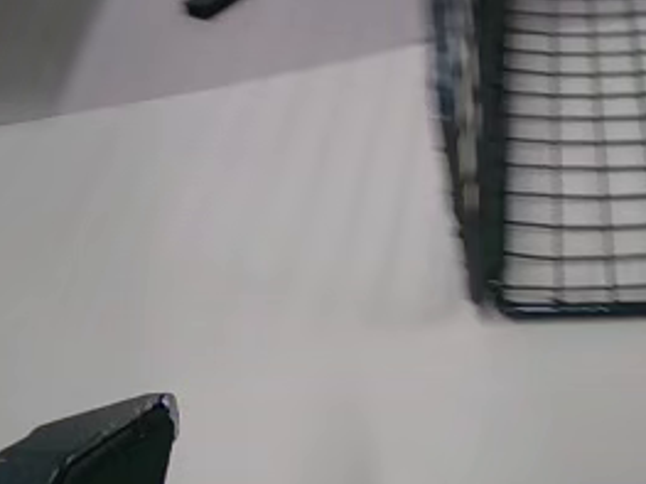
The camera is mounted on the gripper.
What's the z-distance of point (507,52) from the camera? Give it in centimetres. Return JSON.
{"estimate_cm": 31.0}
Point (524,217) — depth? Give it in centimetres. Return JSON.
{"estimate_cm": 24.9}
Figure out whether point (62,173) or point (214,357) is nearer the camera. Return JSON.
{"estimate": "point (214,357)"}
